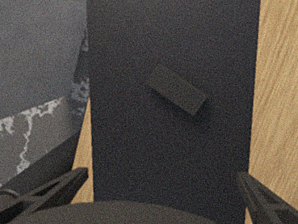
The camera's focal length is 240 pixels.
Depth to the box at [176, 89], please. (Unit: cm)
Approximately 42.1 cm.
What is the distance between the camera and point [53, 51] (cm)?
Roughly 97.0 cm.
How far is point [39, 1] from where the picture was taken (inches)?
The camera is 31.4 in from point [39, 1].
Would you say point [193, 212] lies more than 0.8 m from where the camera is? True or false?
false
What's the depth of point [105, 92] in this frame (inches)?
About 18.6 in from the camera.
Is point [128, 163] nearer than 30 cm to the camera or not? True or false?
false
